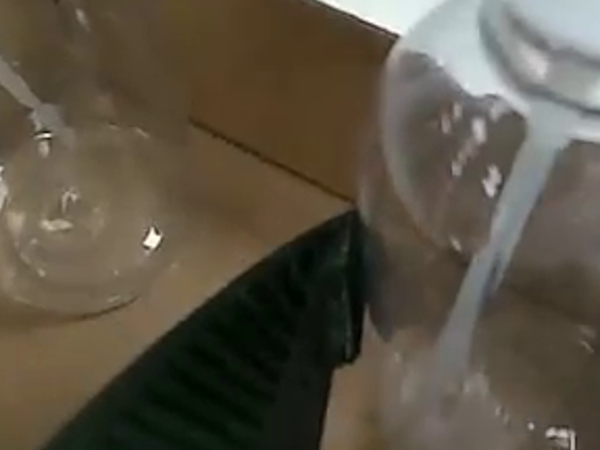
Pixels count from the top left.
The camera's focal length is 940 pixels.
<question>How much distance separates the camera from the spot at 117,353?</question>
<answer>roughly 17.0 cm</answer>
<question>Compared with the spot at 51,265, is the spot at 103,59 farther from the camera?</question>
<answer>no</answer>
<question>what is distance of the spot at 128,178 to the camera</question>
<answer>roughly 15.9 cm</answer>
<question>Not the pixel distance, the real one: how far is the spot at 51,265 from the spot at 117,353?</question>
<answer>roughly 1.9 cm</answer>
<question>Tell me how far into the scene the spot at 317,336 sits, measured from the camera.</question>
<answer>roughly 11.8 cm</answer>
